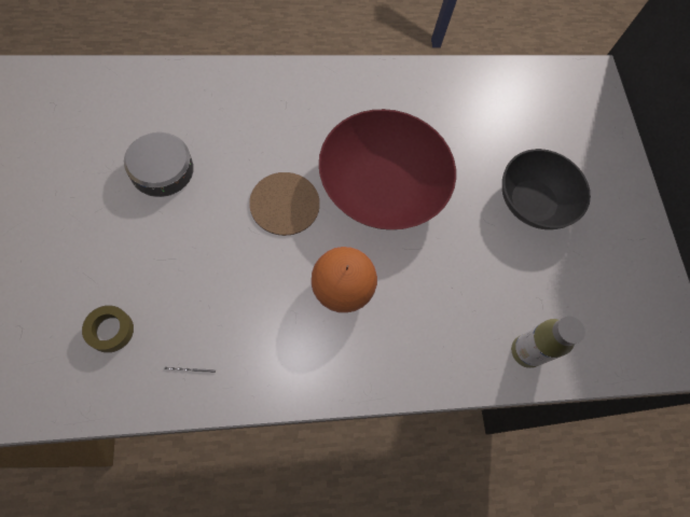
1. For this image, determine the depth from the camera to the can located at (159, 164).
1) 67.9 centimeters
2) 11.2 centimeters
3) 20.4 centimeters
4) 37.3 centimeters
1
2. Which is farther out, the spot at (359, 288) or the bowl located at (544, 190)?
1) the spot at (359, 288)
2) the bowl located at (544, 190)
2
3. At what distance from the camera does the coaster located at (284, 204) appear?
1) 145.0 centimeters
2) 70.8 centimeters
2
